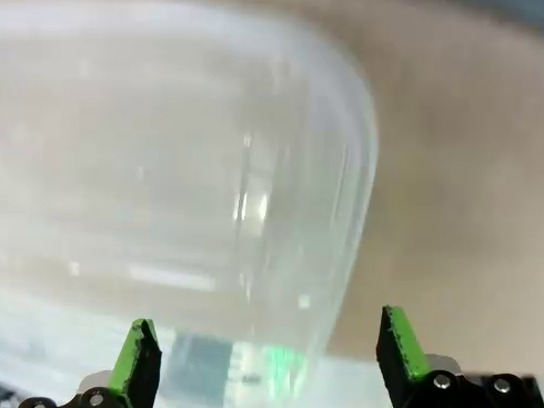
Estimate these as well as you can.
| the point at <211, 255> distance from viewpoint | 255 millimeters |
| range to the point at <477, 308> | 265 millimeters |
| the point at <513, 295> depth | 257 millimeters |
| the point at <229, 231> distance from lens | 245 millimeters |
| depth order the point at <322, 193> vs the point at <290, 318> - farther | the point at <290, 318> |
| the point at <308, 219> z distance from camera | 237 millimeters |
